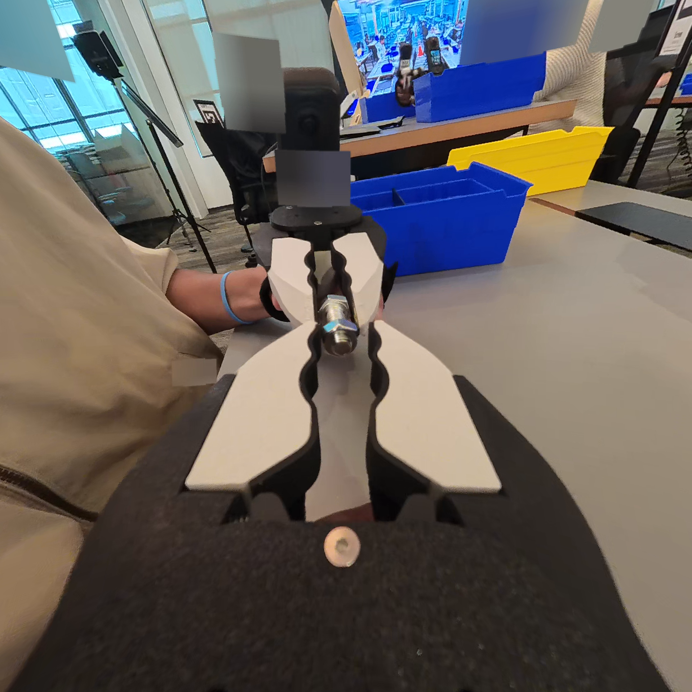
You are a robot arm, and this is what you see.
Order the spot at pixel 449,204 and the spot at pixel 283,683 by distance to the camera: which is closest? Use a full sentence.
In the comparison between the spot at pixel 449,204 and the spot at pixel 283,683, the closer to the camera is the spot at pixel 283,683.
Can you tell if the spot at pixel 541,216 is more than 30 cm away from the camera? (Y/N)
Y
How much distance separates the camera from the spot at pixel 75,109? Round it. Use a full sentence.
From where the picture was taken, the spot at pixel 75,109 is about 340 cm away.
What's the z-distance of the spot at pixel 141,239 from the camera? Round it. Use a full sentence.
The spot at pixel 141,239 lies at roughly 366 cm from the camera.
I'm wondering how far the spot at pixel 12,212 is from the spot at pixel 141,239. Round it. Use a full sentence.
The real-world distance between the spot at pixel 141,239 and the spot at pixel 12,212 is approximately 430 cm.
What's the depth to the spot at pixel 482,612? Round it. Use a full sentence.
The spot at pixel 482,612 has a depth from the camera of 4 cm.
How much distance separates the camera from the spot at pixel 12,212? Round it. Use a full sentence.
The scene depth at the spot at pixel 12,212 is 24 cm.
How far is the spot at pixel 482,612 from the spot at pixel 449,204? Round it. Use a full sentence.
The distance of the spot at pixel 482,612 from the spot at pixel 449,204 is about 40 cm.
